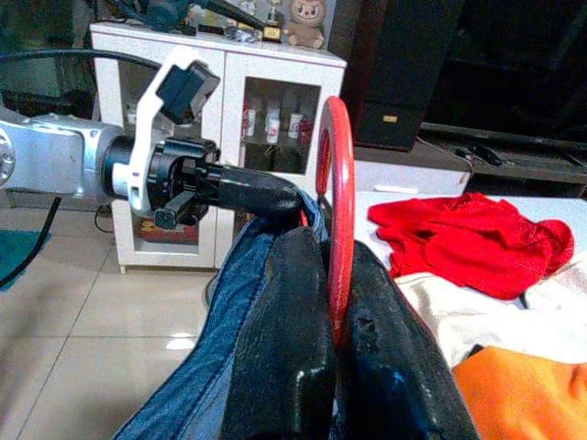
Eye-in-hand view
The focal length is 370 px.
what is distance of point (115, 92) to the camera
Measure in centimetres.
It's 106.1 cm away.
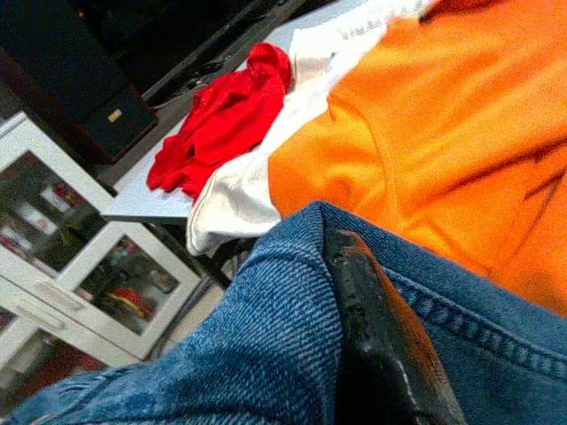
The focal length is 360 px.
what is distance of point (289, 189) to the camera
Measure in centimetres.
It's 29.0 cm away.
